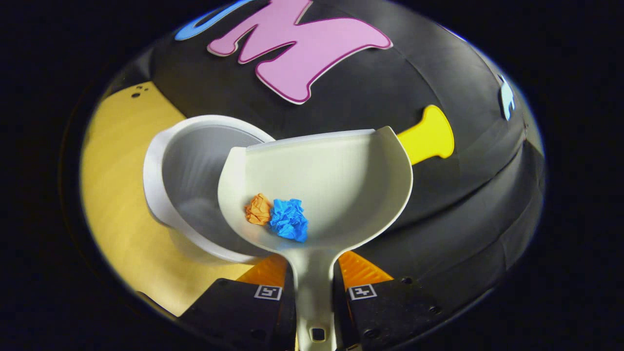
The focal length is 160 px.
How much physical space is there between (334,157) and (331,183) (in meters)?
0.03

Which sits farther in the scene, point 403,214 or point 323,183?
point 403,214

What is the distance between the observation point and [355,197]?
16.0 cm

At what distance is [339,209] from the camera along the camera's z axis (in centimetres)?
15.8

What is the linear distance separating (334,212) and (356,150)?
0.268 ft

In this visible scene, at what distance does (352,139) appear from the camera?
0.17 m

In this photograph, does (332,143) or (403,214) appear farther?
(403,214)

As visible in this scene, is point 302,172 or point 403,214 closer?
point 302,172

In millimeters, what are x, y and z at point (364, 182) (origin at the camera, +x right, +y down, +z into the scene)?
(56, 3, 163)

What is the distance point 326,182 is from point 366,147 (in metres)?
0.07

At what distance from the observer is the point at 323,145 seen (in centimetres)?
17.6

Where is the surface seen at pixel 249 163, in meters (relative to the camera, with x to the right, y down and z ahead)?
(-0.079, -0.023, 0.183)

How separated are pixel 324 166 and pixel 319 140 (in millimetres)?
38

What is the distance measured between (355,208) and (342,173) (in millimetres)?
46

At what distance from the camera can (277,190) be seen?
0.17 metres

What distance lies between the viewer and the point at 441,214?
35.6cm

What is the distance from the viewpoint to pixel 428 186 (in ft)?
1.13

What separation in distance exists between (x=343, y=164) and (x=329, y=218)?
0.07 meters

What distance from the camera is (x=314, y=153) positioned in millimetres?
176

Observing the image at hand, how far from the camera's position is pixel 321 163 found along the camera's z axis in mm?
173

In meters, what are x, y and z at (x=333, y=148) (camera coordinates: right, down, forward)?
(0.023, -0.039, 0.173)
